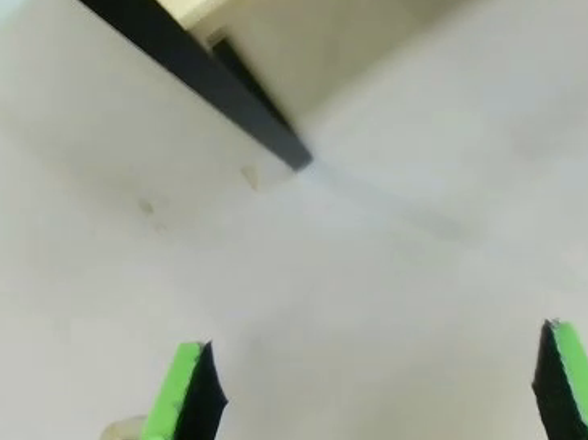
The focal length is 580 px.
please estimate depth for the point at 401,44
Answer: Around 11.4 in.
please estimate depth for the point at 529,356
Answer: Around 10.5 in.
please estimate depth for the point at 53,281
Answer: Around 12.5 in.
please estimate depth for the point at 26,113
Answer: Around 13.0 in.
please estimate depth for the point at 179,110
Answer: Around 12.2 in.
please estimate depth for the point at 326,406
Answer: Around 11.1 in.
